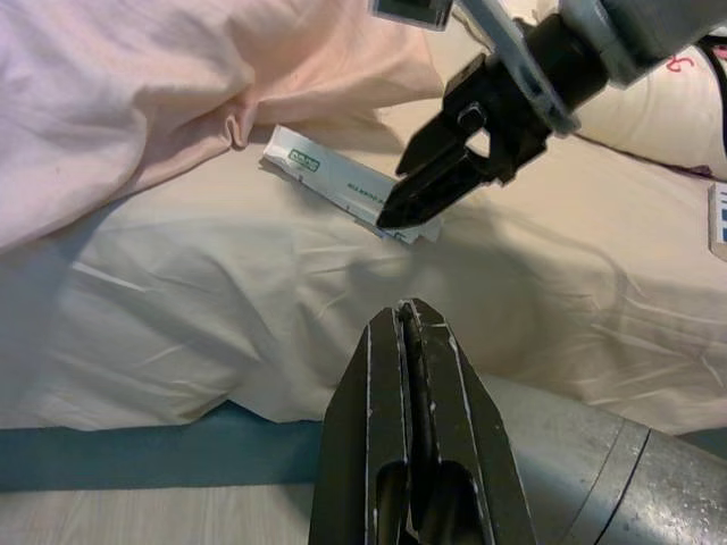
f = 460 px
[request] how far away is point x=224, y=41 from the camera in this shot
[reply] That's 31.7 centimetres.
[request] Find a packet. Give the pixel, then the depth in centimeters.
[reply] x=329, y=176, 36.3 centimetres
